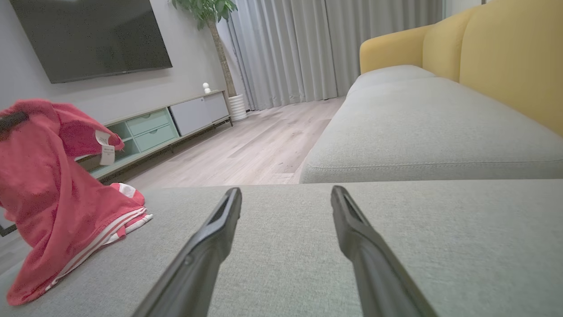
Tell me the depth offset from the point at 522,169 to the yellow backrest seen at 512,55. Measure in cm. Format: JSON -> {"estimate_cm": 29.8}
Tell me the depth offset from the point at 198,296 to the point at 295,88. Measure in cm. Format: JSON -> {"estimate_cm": 362.6}
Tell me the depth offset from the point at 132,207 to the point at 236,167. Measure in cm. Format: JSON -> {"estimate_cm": 121.8}
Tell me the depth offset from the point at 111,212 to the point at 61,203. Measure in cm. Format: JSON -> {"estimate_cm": -6.4}
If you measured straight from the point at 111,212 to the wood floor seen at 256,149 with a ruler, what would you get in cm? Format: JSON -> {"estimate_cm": 155.5}
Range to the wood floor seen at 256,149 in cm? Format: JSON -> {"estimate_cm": 189.5}
